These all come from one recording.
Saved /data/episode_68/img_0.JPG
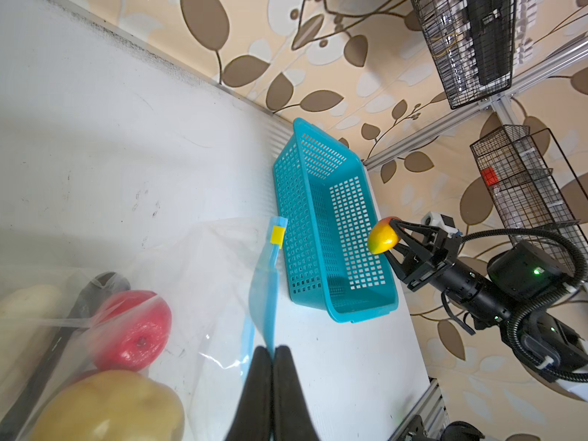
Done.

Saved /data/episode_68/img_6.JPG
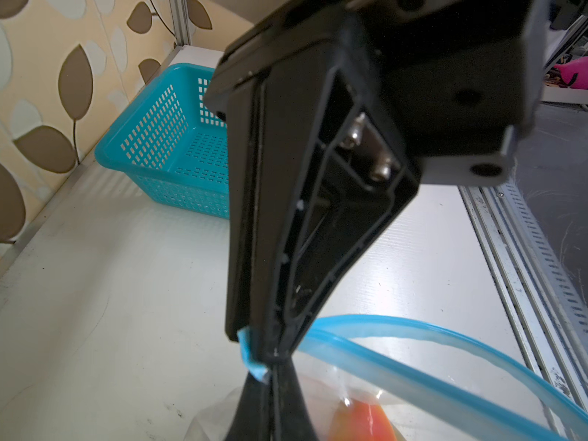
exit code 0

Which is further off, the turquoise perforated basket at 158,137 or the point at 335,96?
The turquoise perforated basket at 158,137.
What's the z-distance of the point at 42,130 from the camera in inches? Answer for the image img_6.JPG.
13.6 inches.
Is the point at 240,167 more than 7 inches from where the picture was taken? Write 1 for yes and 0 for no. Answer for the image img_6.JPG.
0
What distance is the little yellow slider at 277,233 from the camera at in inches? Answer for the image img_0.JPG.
7.2 inches.
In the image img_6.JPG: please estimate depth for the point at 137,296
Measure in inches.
12.0 inches.
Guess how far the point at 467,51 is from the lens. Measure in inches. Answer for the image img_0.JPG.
15.4 inches.
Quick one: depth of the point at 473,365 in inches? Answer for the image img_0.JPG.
30.5 inches.
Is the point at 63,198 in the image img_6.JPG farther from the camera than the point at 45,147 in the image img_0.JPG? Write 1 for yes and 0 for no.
1
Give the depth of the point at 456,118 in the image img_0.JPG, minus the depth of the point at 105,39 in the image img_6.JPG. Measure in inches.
15.2 inches.
